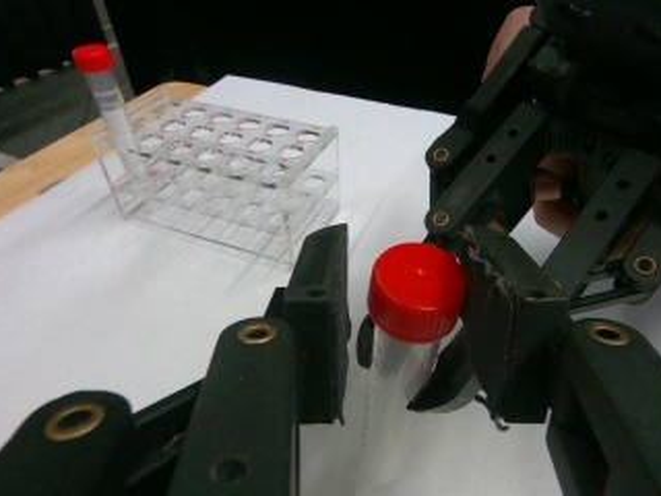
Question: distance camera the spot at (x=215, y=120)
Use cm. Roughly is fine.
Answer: Approx. 34 cm.

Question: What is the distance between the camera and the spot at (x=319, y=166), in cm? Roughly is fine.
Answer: Approx. 32 cm.

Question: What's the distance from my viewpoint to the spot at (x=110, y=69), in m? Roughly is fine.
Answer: Approx. 0.29 m.

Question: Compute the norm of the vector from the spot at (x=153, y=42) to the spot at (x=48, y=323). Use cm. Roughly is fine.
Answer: Approx. 128 cm.

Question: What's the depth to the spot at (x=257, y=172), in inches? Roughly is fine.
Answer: Approx. 11 in.

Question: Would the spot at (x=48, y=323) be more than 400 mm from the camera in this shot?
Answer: No.

